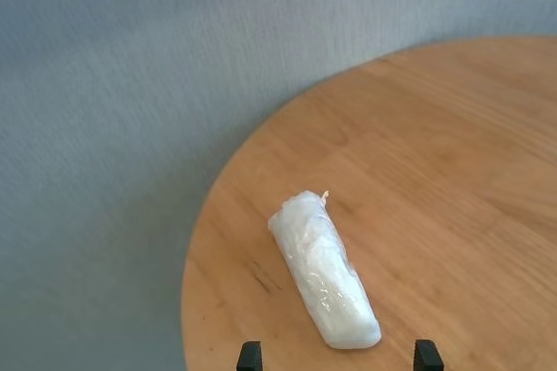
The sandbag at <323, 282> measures 41mm across.
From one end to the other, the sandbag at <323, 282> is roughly 129mm.
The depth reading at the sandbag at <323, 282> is 266mm.
